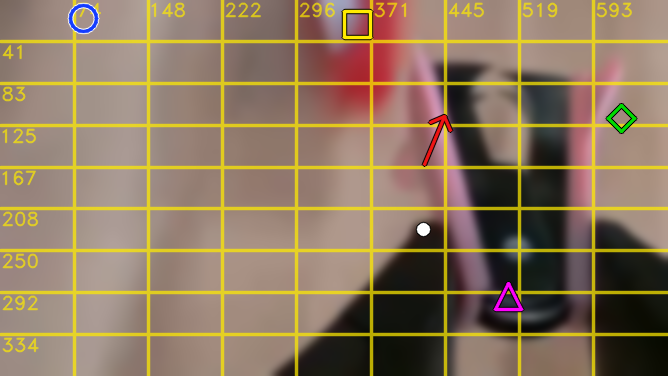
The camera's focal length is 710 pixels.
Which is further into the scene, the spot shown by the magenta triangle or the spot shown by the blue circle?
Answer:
The spot shown by the blue circle
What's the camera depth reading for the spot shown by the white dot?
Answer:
10.3 centimeters
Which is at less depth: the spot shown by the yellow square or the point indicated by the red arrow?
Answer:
The point indicated by the red arrow
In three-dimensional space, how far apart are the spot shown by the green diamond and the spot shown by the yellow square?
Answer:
7.6 centimeters
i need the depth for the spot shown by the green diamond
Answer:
18.1 centimeters
